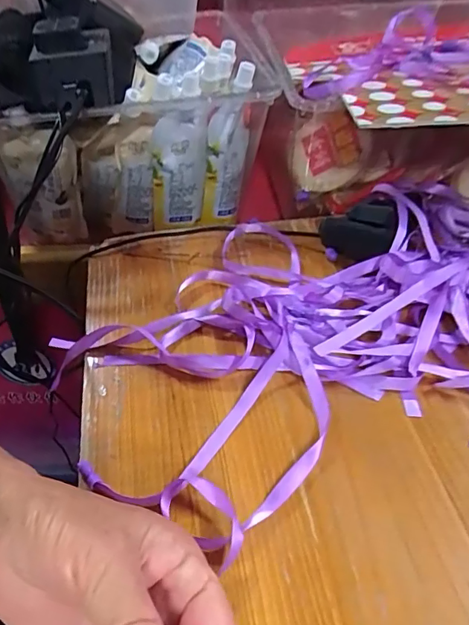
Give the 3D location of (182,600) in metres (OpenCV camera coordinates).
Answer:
(-0.020, 0.114, 0.167)

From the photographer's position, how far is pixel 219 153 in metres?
0.54

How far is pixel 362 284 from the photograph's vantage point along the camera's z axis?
1.415 ft

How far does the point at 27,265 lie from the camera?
52.3 cm

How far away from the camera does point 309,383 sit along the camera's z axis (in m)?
0.35

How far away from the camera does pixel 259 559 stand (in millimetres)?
250

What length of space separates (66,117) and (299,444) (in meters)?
0.36

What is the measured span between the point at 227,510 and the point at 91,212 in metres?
0.41

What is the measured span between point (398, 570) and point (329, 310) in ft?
0.66

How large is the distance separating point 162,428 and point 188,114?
0.33 metres

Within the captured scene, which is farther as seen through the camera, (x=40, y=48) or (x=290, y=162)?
(x=290, y=162)

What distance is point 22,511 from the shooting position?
17.2 cm

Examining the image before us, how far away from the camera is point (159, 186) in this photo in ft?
1.77

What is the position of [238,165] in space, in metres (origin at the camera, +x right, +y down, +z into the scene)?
(-0.005, -0.148, 0.568)

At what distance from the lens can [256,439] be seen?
0.31 m

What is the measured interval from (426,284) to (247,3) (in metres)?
0.84

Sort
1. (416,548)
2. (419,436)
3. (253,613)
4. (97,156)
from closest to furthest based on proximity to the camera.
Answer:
(253,613), (416,548), (419,436), (97,156)

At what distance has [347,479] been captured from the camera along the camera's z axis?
0.30m

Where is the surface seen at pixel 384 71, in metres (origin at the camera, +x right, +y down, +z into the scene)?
(0.128, -0.211, 0.539)

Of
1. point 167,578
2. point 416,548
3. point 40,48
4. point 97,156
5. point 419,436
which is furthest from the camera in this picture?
point 97,156

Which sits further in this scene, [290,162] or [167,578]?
[290,162]

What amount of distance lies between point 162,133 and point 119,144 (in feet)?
0.14

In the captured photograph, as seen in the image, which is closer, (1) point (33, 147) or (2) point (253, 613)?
(2) point (253, 613)
